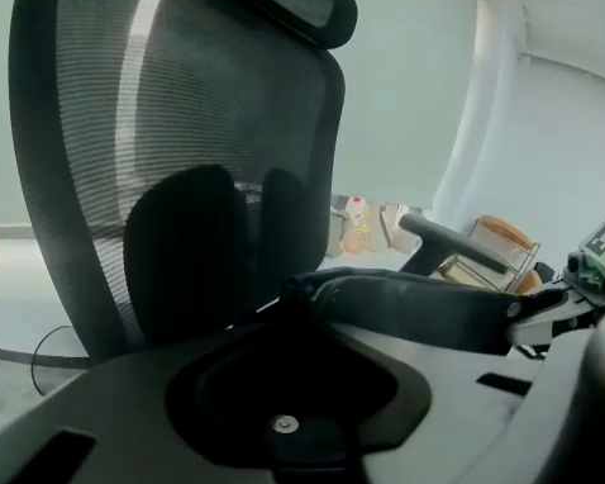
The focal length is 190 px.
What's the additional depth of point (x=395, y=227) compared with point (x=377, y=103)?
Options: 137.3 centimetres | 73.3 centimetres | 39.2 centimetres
39.2 centimetres
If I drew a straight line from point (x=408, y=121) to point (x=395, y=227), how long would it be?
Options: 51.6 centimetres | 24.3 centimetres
51.6 centimetres
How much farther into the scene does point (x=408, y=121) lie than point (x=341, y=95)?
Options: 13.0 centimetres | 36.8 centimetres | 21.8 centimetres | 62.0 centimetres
36.8 centimetres
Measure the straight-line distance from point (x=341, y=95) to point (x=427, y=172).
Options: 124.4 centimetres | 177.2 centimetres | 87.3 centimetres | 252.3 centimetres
87.3 centimetres
